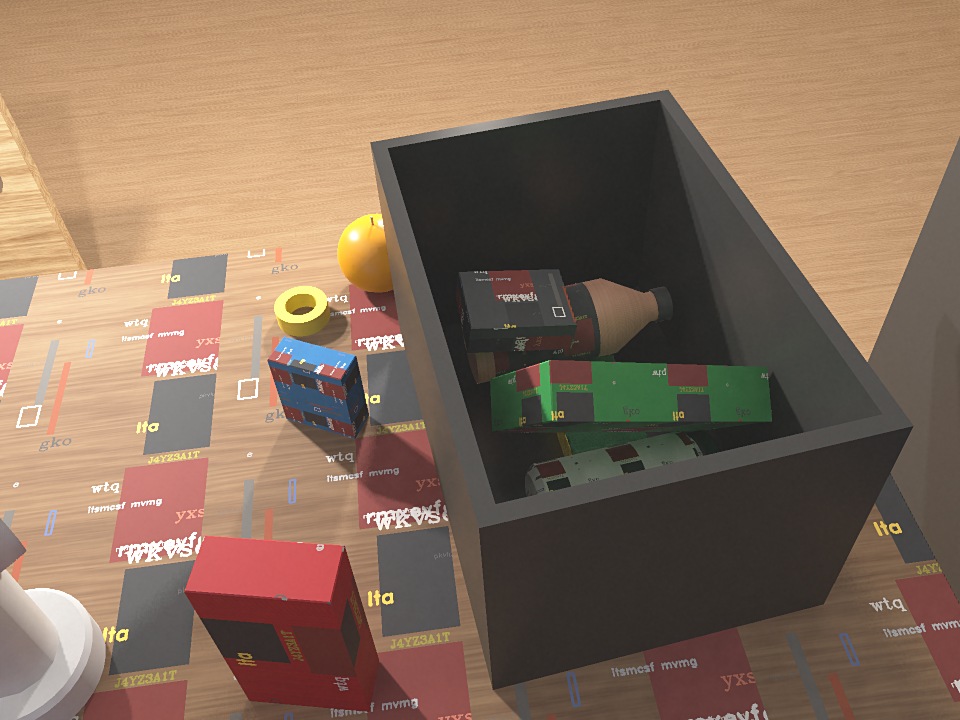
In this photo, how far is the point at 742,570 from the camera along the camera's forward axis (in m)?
0.607

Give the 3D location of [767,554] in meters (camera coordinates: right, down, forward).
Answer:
(0.191, 0.129, 0.598)

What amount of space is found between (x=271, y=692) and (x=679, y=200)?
0.506m

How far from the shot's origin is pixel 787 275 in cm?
61.1

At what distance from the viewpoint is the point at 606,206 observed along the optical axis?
0.835 metres

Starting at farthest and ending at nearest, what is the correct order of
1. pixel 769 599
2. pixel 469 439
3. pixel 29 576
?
pixel 29 576 → pixel 769 599 → pixel 469 439

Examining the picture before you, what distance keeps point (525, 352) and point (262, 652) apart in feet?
1.043

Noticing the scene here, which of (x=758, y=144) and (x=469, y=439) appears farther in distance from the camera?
(x=758, y=144)

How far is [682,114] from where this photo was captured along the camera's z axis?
0.747 meters

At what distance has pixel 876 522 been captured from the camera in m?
0.730

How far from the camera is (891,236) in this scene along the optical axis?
2.272 metres

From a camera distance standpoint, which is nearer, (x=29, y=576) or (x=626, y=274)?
(x=29, y=576)

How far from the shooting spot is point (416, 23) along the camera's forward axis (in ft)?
10.264

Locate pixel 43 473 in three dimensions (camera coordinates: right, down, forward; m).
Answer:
(-0.389, 0.101, 0.801)

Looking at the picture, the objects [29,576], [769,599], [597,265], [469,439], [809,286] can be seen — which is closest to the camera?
[469,439]

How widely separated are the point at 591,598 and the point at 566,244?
38.1 centimetres

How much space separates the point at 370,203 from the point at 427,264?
1.679 metres

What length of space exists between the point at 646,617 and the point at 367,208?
195.9cm

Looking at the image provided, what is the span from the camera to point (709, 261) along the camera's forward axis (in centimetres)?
73.1

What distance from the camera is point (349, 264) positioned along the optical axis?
2.938 feet

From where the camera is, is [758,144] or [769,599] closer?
[769,599]

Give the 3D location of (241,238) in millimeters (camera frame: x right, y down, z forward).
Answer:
(-632, -322, 2383)

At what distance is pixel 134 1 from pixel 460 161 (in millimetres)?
3100
